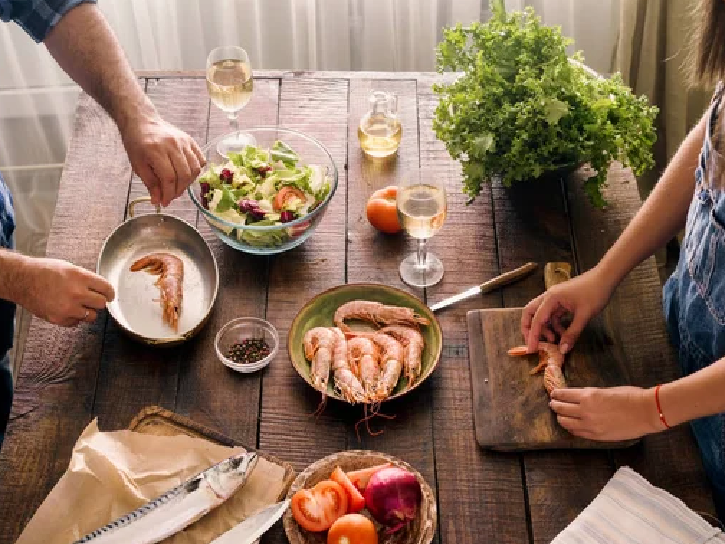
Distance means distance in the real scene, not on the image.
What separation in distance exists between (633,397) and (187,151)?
0.98 metres

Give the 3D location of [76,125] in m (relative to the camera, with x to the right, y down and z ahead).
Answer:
(-0.67, -0.34, 2.10)

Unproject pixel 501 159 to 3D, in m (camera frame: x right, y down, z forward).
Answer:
(0.28, -0.23, 1.79)

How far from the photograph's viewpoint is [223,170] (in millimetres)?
1869

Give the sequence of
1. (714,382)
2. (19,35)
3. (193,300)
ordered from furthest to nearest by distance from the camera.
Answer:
(19,35) > (193,300) > (714,382)

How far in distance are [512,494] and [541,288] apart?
0.46 m

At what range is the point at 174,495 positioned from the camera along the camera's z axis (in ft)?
4.65

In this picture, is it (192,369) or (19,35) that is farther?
(19,35)

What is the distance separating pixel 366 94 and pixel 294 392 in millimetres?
870

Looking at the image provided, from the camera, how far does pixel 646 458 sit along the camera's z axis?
1.51 m

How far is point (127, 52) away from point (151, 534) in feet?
6.85

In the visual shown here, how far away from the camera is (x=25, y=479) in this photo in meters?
1.48

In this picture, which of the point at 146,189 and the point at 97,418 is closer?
the point at 97,418

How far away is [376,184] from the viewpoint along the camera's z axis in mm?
1968

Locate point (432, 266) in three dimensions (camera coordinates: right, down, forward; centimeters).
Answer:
(14, -1, 181)

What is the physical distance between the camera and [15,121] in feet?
10.5

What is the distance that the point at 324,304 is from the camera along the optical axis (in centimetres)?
173

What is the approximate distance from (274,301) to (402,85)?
0.73 m

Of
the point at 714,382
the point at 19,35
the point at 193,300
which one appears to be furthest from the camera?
the point at 19,35

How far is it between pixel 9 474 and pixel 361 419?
23.4 inches

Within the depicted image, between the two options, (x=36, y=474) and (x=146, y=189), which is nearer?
(x=36, y=474)

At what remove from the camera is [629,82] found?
10.0 feet

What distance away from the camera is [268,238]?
5.82 feet
